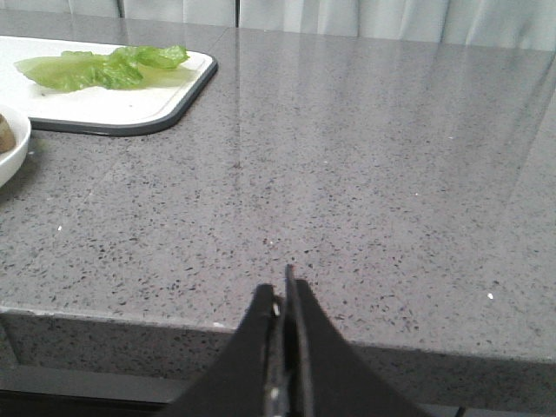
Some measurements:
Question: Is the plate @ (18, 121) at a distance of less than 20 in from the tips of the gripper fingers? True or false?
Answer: True.

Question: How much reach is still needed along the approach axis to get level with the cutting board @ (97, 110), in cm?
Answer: 26.7 cm.

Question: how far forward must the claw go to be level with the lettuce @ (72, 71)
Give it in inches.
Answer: 12.6 in.

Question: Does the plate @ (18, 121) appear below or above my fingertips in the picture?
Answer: Above.

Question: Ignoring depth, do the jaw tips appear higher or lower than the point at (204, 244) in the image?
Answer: Lower.

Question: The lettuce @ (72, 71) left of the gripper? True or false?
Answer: True.

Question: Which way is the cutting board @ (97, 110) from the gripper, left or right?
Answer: Left.

